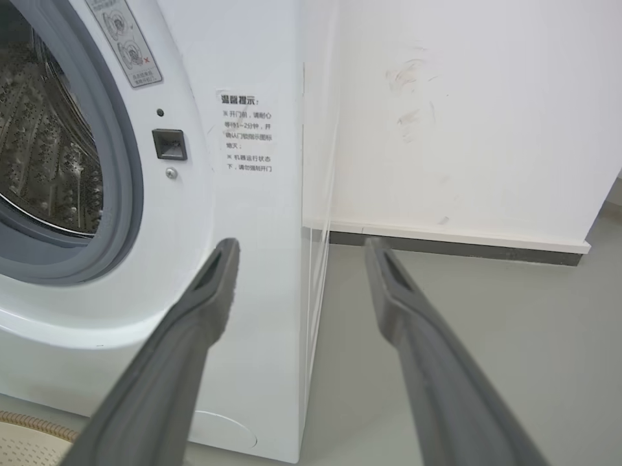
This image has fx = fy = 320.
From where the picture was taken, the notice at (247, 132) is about 19.5 cm away.
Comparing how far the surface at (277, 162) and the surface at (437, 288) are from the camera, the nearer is the surface at (277, 162).
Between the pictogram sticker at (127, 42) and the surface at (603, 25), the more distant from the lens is the surface at (603, 25).
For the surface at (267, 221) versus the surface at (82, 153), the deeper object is the surface at (82, 153).
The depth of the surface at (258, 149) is 20.0 cm.
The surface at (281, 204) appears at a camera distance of 22.0 cm.
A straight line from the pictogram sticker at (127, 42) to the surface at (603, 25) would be 85.9 cm long.
